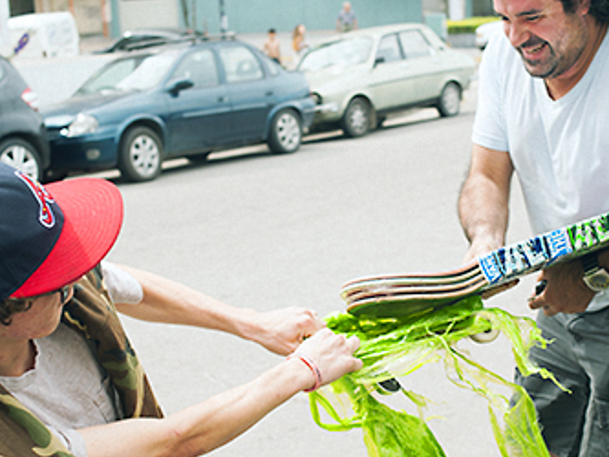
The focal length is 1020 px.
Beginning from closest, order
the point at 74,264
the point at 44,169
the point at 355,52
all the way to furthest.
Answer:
the point at 74,264, the point at 44,169, the point at 355,52

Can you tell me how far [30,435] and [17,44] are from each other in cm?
2450

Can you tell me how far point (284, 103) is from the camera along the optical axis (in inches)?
588

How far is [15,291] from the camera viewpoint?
72.3 inches

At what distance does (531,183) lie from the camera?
3024 millimetres

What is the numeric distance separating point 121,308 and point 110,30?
56491mm

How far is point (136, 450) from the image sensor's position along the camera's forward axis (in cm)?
201

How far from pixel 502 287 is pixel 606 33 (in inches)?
31.8

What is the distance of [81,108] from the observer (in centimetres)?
1326

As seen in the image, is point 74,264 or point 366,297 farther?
point 366,297

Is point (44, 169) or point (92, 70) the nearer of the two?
point (44, 169)

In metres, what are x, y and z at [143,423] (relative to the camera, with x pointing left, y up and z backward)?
(0.32, -0.39, -2.06)

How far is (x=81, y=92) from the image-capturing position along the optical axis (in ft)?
46.9

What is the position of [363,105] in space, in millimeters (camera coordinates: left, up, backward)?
(-976, 2048, -17031)

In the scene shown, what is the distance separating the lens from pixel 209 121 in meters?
13.9

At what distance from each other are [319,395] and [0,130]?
10.1 m

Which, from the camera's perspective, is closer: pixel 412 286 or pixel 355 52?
pixel 412 286

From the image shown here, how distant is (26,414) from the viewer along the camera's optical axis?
182 cm

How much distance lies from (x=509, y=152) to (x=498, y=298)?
3.61 metres

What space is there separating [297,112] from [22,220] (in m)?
13.5

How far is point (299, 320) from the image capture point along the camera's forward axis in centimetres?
261

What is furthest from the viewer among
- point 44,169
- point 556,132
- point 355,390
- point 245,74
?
point 245,74

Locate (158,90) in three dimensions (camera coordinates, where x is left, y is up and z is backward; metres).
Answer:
(1.91, 1.80, -13.52)
